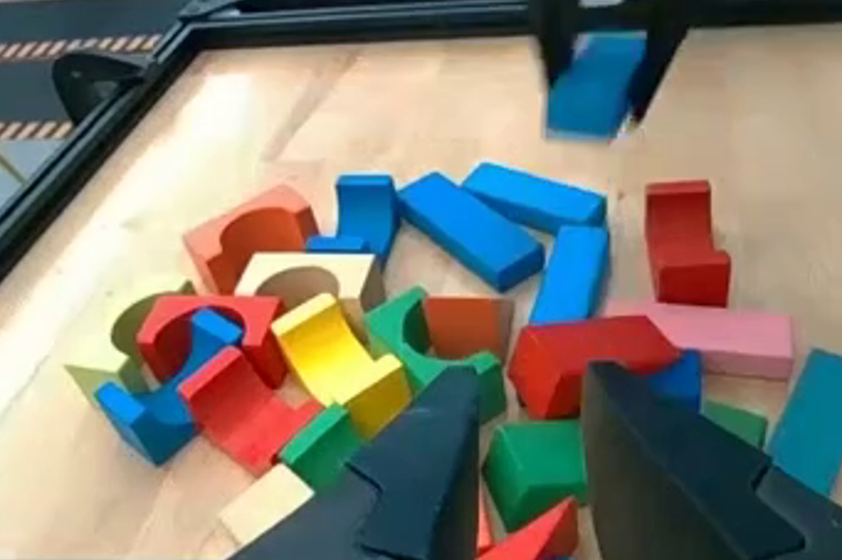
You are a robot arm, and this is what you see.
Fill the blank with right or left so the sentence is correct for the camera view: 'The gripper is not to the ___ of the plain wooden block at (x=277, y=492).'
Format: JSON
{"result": "left"}
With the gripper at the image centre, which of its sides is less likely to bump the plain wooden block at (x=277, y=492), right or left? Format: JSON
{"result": "right"}
